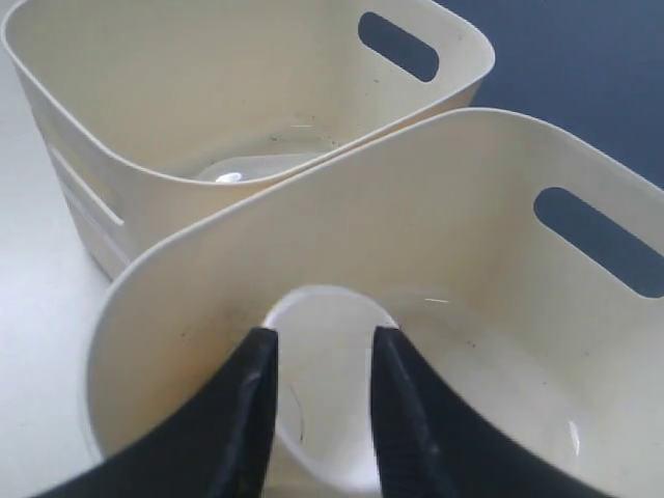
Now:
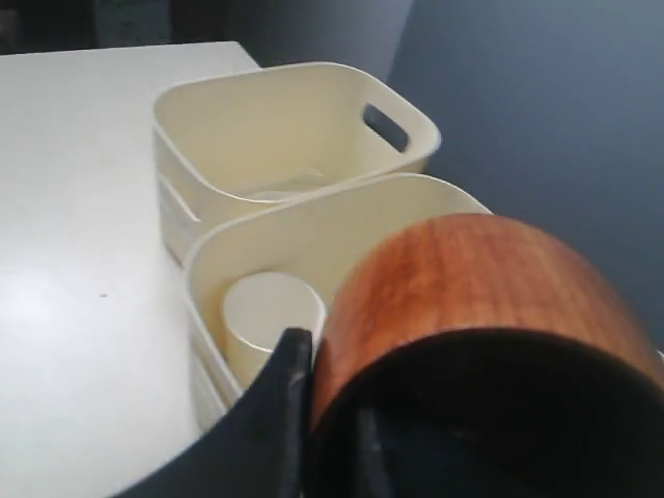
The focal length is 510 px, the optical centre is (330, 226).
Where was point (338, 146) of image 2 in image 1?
[328, 82]
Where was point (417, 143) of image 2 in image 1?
[457, 65]
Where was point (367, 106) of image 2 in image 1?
[367, 16]
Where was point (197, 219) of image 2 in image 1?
[120, 221]
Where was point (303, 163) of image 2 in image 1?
[281, 111]
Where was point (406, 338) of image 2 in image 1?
moved
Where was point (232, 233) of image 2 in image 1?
[180, 255]
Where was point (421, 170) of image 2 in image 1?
[475, 102]
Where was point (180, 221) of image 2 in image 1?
[97, 222]
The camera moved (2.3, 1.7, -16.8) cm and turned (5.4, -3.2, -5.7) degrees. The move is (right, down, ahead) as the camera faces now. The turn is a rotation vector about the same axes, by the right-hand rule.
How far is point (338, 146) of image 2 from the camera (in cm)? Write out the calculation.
Match in image 1: (328, 82)
Lens distortion: small
Without the rotation = (328, 82) rotated by (-5.4, 3.2, 5.7) degrees = (368, 134)
Parallax in x = 368 − 338 = 30 px
Pixels from centre = 368 − 330 = 38 px
Depth = (focal length × move right − pixels from centre × move ahead) ÷ parallax = (510 × 2.3 − 38 × (-16.8)) ÷ 30 = (1173 − (-638.4)) ÷ 30 = 1811.4 ÷ 30 = 60.4 cm
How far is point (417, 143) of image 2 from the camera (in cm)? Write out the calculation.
Match in image 1: (457, 65)
Lens distortion: small
Without the rotation = (457, 65) rotated by (-5.4, 3.2, 5.7) degrees = (497, 129)
Parallax in x = 497 − 417 = 80 px
Pixels from centre = 497 − 330 = 167 px
Depth = (focal length × move right − pixels from centre × move ahead) ÷ parallax = (510 × 2.3 − 167 × (-16.8)) ÷ 80 = (1173 − (-2805.6)) ÷ 80 = 3978.6 ÷ 80 = 49.7 cm
